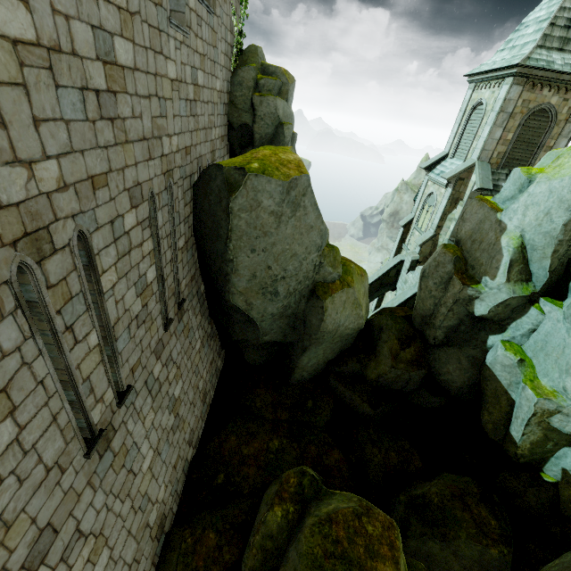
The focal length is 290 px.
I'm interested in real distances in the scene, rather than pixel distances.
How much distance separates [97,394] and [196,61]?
8020mm

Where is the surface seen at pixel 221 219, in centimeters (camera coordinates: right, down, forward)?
(-162, -166, 725)

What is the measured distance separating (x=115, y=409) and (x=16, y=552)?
219 centimetres

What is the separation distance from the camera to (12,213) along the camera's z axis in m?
2.93

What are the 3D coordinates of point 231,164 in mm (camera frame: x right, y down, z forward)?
(-1308, -2929, 6918)

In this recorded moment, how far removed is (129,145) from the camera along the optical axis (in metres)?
4.87

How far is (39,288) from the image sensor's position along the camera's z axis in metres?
3.41

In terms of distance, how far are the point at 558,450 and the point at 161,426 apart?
11.0 metres

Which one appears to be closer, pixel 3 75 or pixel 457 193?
pixel 3 75

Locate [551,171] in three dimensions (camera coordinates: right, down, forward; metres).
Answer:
(7.08, -3.02, 7.59)

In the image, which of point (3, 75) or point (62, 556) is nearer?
point (3, 75)

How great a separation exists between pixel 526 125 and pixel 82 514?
25.5 metres

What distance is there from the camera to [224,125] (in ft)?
35.5

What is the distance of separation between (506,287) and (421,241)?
45.4 feet

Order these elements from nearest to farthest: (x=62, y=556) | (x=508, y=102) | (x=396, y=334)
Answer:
1. (x=62, y=556)
2. (x=396, y=334)
3. (x=508, y=102)

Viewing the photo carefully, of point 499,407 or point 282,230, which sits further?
point 499,407

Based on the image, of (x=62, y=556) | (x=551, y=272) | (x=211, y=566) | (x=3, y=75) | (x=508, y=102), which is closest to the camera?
(x=3, y=75)

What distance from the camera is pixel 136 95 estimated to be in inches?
190

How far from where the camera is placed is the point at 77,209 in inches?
152

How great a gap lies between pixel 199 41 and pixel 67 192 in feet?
20.5

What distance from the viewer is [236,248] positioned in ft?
24.2

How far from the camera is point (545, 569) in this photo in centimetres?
639

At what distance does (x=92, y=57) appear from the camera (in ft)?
12.3
